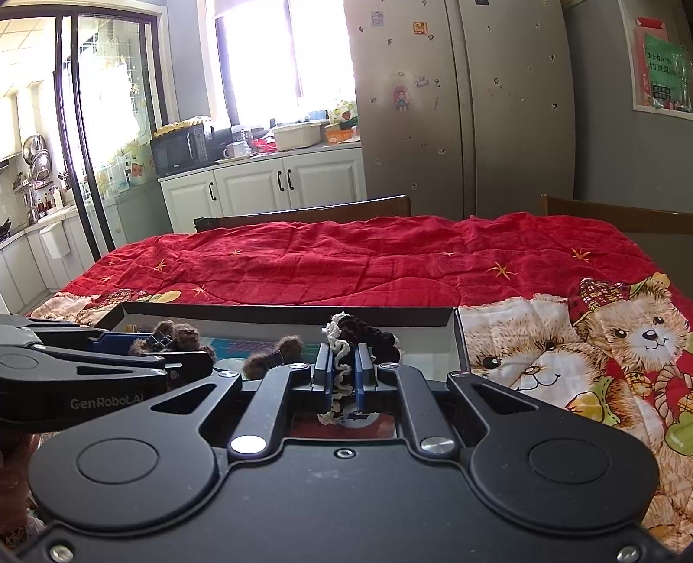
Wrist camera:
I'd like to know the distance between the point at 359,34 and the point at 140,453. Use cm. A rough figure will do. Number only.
133
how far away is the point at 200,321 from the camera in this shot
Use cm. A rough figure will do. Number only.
26
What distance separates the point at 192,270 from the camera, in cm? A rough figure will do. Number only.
42
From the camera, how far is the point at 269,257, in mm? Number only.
407
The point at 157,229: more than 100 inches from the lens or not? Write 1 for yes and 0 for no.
0
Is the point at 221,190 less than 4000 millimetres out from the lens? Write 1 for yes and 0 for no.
1
